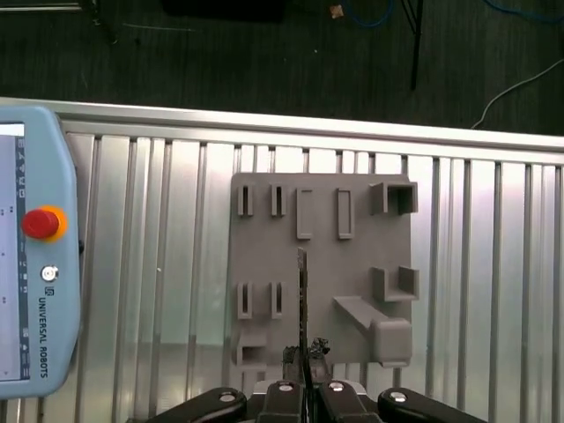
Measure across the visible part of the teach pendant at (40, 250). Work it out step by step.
Actual span ≈ 29.0 cm
Endpoints: (40, 107), (40, 396)
Span in pixels = 396 - 107 = 289 px
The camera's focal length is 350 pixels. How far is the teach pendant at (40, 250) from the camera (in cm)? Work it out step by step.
Distance = focal length * actual span / span in pixels = 350 * 29.0 / 289 = 35.1 cm
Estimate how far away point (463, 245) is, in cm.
41.8
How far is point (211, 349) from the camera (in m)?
0.393
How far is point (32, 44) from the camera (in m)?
1.191
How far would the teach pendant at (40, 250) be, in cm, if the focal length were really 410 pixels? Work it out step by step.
Distance = focal length * actual span / span in pixels = 410 * 29.0 / 289 = 41.1 cm
